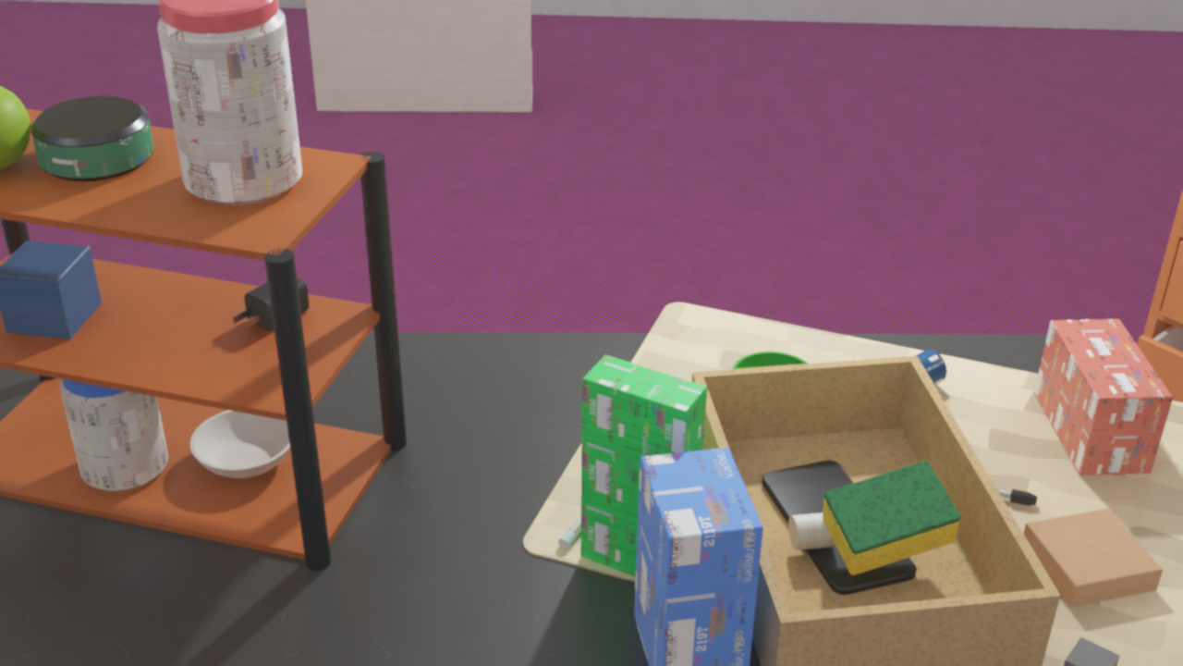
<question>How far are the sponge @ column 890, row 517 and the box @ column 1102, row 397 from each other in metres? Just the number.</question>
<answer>0.244</answer>
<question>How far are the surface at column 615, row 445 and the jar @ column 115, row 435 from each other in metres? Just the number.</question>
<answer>0.413</answer>
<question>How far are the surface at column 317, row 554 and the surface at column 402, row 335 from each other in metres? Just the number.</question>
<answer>0.339</answer>
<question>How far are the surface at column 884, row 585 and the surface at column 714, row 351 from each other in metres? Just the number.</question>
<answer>0.347</answer>
